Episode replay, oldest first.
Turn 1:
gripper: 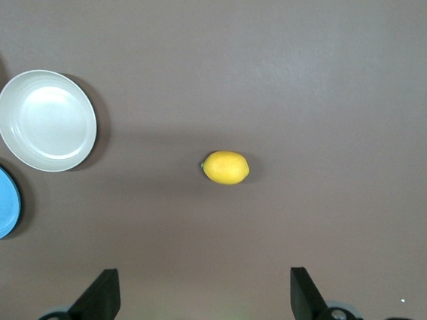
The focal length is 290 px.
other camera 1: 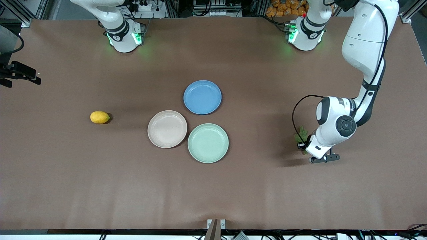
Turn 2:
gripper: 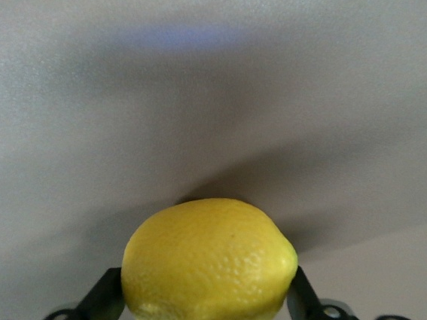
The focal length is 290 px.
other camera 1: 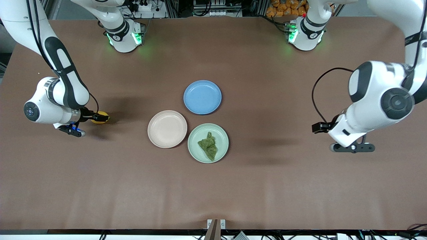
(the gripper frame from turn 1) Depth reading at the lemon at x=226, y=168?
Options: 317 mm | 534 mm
534 mm
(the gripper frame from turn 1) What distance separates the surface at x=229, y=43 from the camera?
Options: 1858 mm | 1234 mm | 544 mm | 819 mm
544 mm
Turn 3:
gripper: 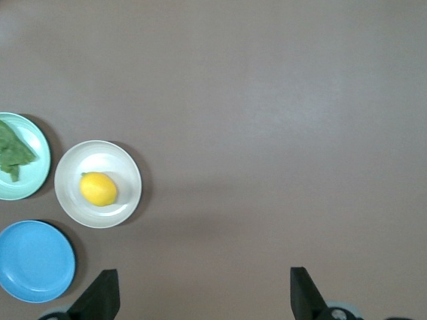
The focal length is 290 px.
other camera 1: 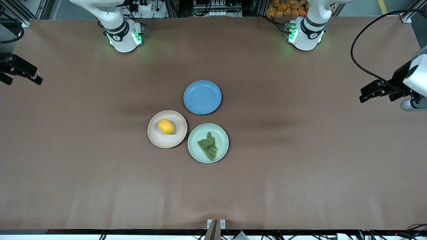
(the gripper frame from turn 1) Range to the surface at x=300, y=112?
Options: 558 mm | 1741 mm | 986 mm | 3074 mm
558 mm
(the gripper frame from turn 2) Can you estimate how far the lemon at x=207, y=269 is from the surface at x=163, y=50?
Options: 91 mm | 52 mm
91 mm
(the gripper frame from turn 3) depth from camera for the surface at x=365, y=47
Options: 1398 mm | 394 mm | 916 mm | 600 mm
600 mm
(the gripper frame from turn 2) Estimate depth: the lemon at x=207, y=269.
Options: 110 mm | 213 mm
110 mm
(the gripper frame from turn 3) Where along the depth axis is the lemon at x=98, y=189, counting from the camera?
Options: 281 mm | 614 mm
614 mm
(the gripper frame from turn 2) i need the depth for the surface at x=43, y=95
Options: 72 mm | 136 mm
136 mm
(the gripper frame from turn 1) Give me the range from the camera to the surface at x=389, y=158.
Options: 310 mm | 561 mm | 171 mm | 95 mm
561 mm
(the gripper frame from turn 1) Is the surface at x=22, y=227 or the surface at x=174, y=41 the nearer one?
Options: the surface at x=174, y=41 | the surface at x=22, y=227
the surface at x=174, y=41
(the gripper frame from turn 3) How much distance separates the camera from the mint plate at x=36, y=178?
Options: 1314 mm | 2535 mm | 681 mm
681 mm
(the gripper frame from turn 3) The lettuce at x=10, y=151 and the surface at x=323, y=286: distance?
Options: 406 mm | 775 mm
775 mm
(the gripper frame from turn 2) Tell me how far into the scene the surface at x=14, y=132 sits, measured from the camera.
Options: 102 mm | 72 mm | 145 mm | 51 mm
145 mm
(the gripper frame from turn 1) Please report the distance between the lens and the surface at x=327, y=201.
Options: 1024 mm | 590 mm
590 mm
